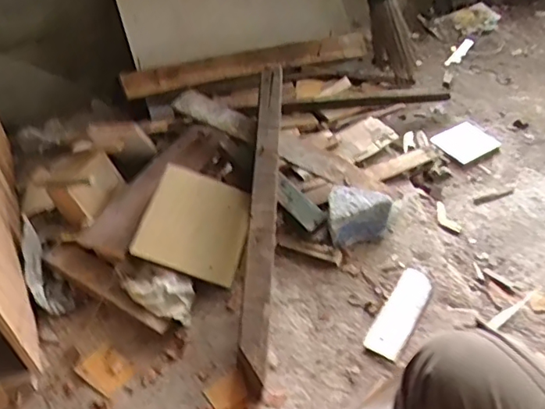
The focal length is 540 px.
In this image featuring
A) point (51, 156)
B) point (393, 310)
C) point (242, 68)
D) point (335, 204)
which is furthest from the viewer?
point (242, 68)

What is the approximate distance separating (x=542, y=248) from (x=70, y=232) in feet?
3.188

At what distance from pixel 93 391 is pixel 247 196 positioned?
18.33 inches

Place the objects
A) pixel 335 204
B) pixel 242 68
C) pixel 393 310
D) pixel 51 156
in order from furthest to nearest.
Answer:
pixel 242 68 > pixel 51 156 > pixel 335 204 > pixel 393 310

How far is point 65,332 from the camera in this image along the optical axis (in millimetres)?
1002

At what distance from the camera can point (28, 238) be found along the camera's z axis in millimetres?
1070

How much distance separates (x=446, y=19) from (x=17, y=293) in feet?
4.912

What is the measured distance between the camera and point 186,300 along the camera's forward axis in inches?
39.93

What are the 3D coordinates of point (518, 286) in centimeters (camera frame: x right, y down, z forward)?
(48.5, 16.1, 107.1)

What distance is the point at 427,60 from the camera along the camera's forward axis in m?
1.649

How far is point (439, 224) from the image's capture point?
1183mm

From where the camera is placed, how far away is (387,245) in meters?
1.118

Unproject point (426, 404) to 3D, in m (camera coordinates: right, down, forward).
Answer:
(0.129, 0.168, 0.457)

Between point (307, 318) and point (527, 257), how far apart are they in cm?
48.5

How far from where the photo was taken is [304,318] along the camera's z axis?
1007mm

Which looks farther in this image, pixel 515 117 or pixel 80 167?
pixel 515 117

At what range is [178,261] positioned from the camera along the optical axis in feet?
3.410

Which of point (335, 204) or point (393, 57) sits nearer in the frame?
point (335, 204)

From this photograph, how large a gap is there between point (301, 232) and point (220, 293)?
207 millimetres

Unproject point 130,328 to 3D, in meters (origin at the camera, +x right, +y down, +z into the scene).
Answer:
(-0.262, 0.230, 1.005)

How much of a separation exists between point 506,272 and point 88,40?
1.095 m

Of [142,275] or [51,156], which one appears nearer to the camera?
[142,275]

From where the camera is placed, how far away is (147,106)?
1404 mm
